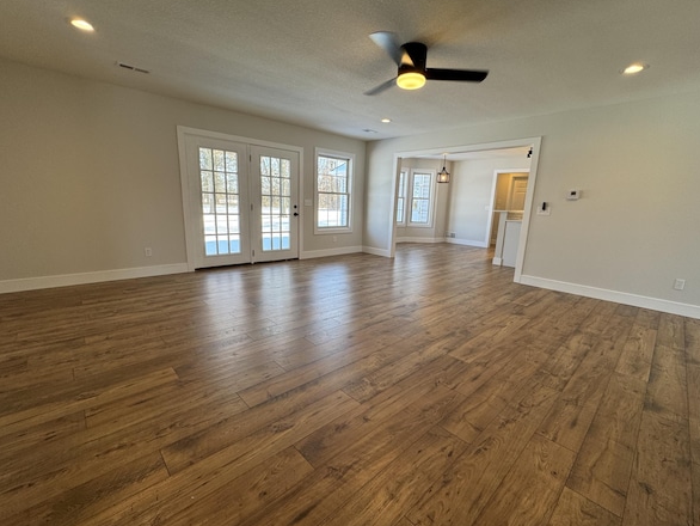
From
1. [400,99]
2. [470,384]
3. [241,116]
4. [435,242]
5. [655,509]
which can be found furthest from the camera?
[435,242]

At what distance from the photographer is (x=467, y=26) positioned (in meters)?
2.42

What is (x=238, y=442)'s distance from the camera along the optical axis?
1.59 metres

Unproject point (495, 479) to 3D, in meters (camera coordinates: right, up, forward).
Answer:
(0.68, -1.02, 1.38)

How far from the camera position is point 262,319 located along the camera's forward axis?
3213mm

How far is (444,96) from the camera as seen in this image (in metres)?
3.90

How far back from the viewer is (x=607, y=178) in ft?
13.3

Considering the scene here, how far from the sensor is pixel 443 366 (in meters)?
2.36

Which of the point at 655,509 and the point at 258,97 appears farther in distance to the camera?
the point at 258,97

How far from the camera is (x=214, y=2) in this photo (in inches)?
92.3

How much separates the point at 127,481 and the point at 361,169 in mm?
6875

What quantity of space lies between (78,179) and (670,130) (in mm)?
7463

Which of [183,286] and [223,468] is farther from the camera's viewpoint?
[183,286]

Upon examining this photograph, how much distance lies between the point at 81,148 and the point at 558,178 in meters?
6.60

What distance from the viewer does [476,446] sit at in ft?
5.19

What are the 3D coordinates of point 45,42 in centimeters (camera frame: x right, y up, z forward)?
(-293, 213, 313)

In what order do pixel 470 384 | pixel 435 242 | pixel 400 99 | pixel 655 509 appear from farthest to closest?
1. pixel 435 242
2. pixel 400 99
3. pixel 470 384
4. pixel 655 509

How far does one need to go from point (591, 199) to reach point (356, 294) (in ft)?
11.8

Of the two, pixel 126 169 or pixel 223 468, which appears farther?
pixel 126 169

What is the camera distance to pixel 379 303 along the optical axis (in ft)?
12.6

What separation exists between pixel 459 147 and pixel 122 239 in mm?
5694

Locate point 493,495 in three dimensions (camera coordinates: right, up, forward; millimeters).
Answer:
(642, -1032, 1309)

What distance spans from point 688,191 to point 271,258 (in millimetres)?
6264
